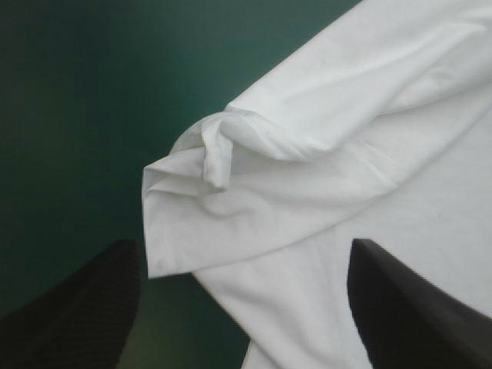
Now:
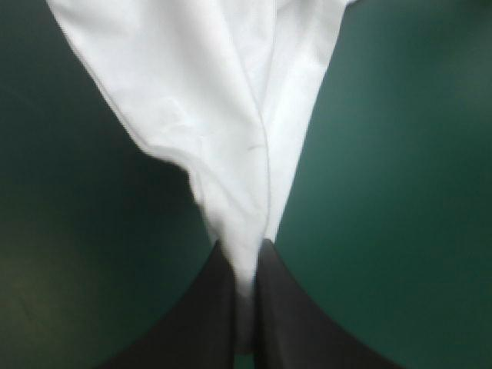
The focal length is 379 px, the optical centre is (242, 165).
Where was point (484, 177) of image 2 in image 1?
out of view
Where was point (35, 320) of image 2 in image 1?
out of view
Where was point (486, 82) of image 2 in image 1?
out of view
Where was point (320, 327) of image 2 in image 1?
on the gripper
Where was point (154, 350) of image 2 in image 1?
on the gripper
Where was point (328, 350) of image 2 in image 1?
on the gripper
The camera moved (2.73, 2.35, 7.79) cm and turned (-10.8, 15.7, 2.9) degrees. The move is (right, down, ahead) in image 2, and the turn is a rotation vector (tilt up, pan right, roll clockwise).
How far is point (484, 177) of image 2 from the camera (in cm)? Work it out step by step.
In image 1: out of view, so can't triangulate
Depth by eye ≈ 25.9 cm
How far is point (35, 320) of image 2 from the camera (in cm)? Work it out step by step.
In image 1: out of view, so can't triangulate
Depth by eye ≈ 21.4 cm
